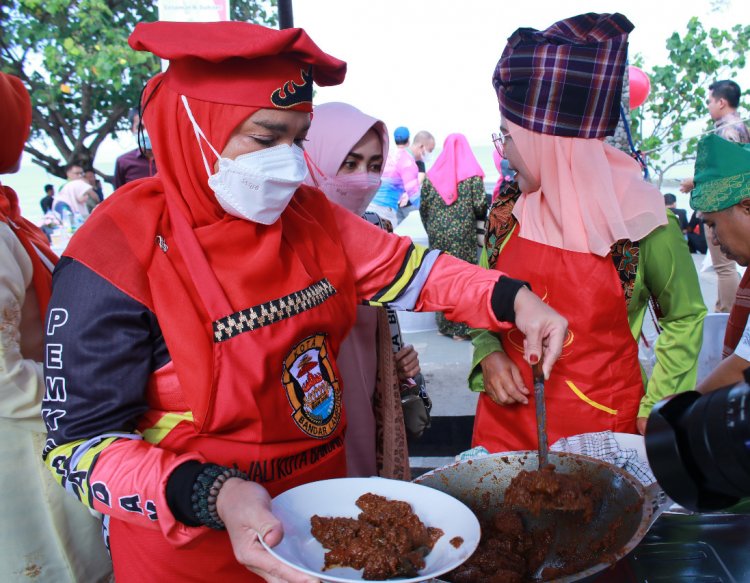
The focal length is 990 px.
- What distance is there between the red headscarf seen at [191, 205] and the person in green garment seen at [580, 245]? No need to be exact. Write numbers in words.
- Seventy-two centimetres
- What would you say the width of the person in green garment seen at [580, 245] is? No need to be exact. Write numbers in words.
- Thirty-seven centimetres
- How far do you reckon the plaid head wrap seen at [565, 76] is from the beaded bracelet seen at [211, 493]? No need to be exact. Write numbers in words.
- Ninety-nine centimetres
